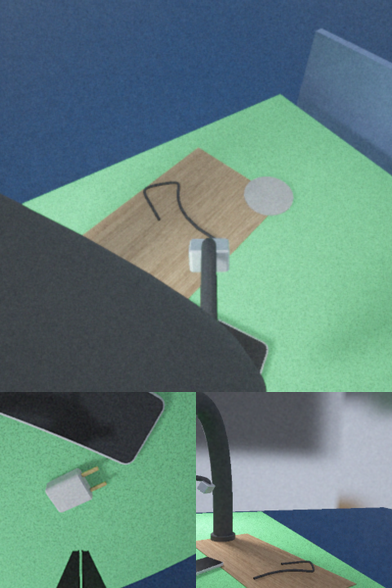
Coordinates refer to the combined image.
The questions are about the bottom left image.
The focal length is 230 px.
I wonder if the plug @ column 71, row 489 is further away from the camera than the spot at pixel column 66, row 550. No.
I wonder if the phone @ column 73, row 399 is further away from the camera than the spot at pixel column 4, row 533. No.
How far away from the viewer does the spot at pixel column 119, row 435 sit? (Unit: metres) 0.203 m.
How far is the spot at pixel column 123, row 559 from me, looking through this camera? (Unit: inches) 12.1 in.
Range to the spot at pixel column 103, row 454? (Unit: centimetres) 21.1 cm.
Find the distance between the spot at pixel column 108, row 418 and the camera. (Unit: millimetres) 194 mm.
